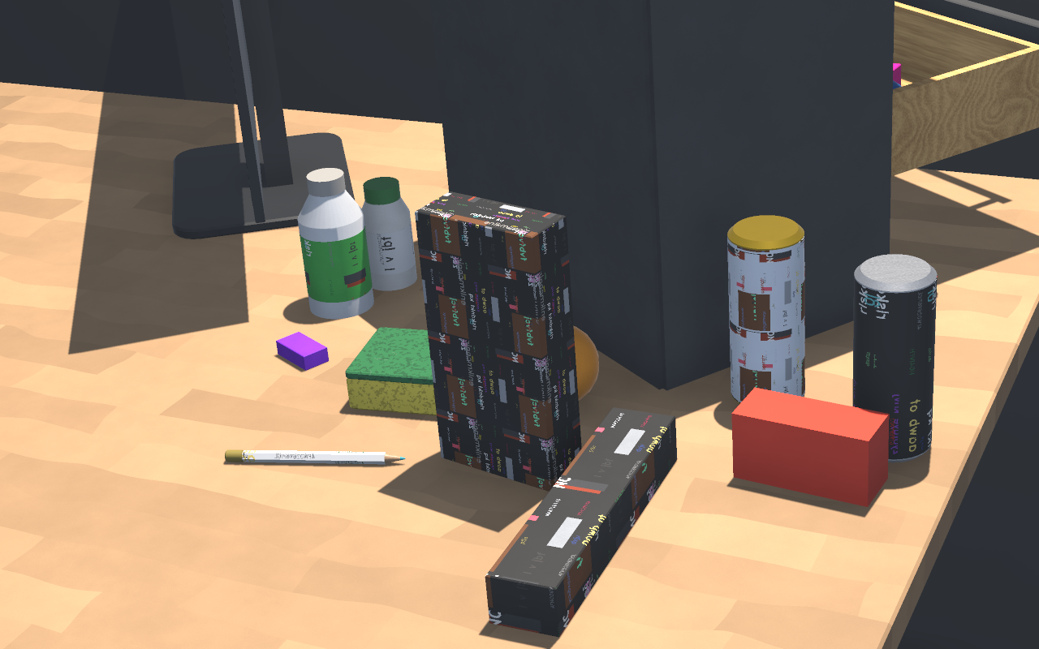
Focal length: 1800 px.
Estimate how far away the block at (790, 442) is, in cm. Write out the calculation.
Actual size ~ 10.3 cm
Edges: (732, 431), (887, 462)
Size in pixels = sqrt((887 - 732)**2 + (462 - 431)**2) = 158 px
Distance = focal length * actual size / size in pixels = 1800 * 10.3 / 158 = 117.3 cm
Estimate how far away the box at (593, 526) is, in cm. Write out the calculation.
Actual size ~ 5.6 cm
Edges: (546, 495), (620, 544)
Size in pixels = sqrt((620 - 546)**2 + (544 - 495)**2) = 89 px
Distance = focal length * actual size / size in pixels = 1800 * 5.6 / 89 = 113.3 cm
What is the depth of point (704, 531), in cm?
115.6
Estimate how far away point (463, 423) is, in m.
1.24
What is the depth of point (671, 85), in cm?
122.9
